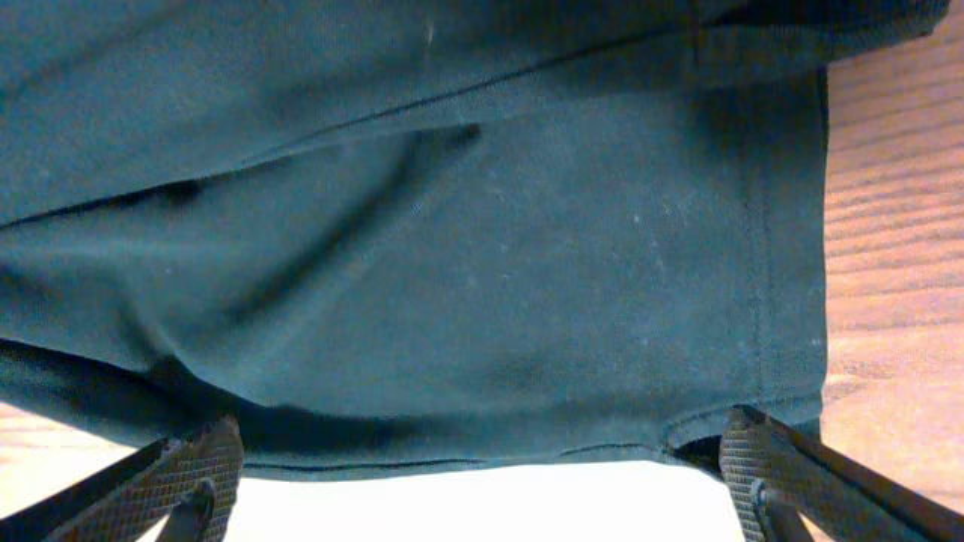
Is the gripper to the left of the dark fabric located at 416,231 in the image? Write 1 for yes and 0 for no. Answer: 0
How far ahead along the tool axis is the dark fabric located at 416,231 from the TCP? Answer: Approx. 0.074 m.
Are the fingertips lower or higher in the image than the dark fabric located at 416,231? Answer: Lower.
